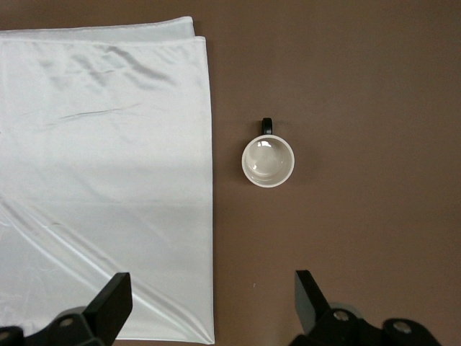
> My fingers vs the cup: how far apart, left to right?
0.090 m right
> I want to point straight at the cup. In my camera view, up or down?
up
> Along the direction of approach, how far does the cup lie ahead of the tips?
0.425 m
